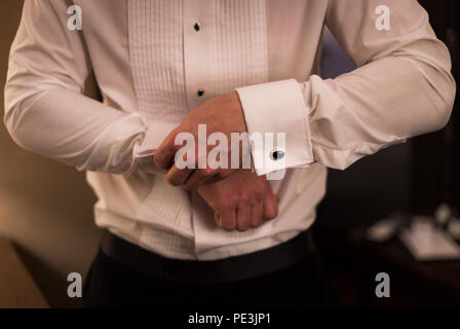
the black belt at 209,267 depth from viewpoint - 102.4 cm.
camera range to the french cuff at 277,125 - 86.6 cm.
the surface at 136,95–the black belt at 209,267 distance - 28.3 cm.
the black trousers at 208,296 observed depth - 102.6 cm.
more remote of the surface at 283,225 and the surface at 176,155 - The surface at 283,225.
viewer distance to the surface at 269,62 - 95.7 cm.
distance from camera to the surface at 136,95 - 97.5 cm.
